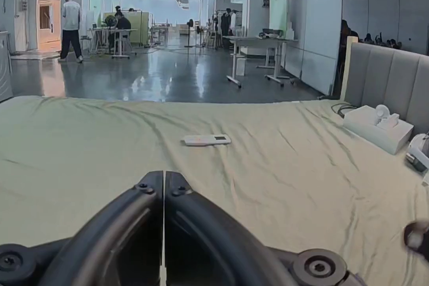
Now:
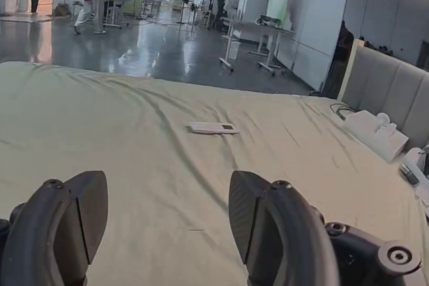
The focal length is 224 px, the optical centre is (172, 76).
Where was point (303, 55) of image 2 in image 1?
[309, 62]
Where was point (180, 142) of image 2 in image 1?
[173, 155]
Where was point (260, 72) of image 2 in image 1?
[269, 85]
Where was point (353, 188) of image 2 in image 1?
[347, 183]
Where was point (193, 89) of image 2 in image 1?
[191, 107]
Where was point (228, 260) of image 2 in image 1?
hidden
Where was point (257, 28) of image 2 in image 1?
[260, 41]
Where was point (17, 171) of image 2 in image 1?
[27, 187]
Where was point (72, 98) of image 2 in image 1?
[78, 125]
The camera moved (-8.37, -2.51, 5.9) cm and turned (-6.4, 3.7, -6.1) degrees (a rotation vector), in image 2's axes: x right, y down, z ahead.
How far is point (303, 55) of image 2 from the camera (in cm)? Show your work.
In image 1: (309, 62)
Lens distortion: too large to triangulate
Estimated depth ~ 330.9 cm
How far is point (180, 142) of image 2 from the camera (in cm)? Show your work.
In image 1: (173, 155)
Lens distortion: small
Without the rotation = (173, 155) rotated by (6.4, -3.7, 6.1) degrees = (152, 127)
Parallax in x = 152 - 180 = -28 px
Pixels from centre = 152 - 172 = -20 px
Depth = (focal length * move right - pixels from centre * move ahead) / parallax = (224 * (-8.37) - (-20) * 5.9) / (-28) = (-1874.88 - (-118)) / (-28) = -1756.88 / (-28) = 62.7 cm
